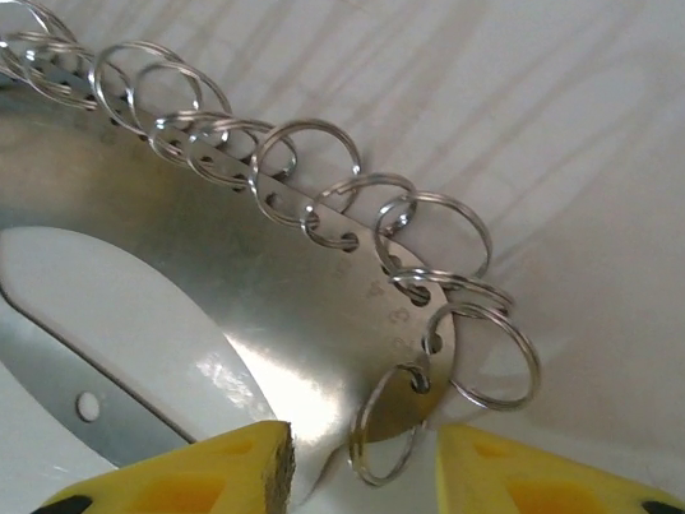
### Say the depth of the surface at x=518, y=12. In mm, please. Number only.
99

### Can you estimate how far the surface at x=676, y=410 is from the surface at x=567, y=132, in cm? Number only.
5.5

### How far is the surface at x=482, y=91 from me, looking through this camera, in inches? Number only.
4.0

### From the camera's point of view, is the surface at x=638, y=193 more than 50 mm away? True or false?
true

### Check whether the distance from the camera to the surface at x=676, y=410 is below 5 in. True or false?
true

